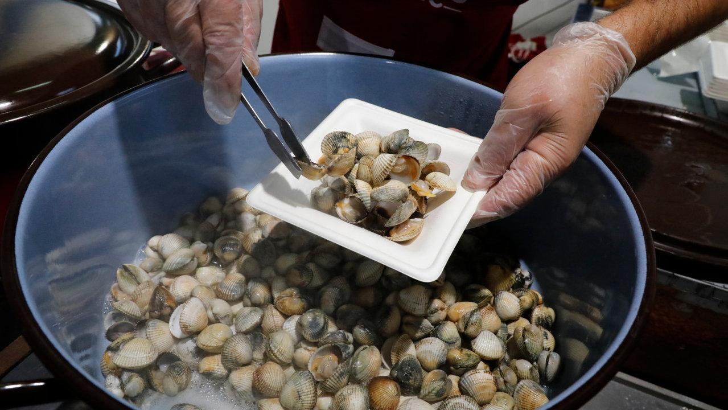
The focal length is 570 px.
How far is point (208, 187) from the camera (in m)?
0.579
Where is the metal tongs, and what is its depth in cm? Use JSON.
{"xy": [271, 132], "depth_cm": 42.2}
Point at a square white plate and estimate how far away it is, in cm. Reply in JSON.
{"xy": [363, 240], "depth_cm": 40.4}
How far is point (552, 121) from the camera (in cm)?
44.0
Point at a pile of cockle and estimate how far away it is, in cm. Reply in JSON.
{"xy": [378, 180], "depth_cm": 44.9}
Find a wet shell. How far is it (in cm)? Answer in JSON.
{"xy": [135, 355], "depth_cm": 43.5}
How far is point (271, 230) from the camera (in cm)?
52.9
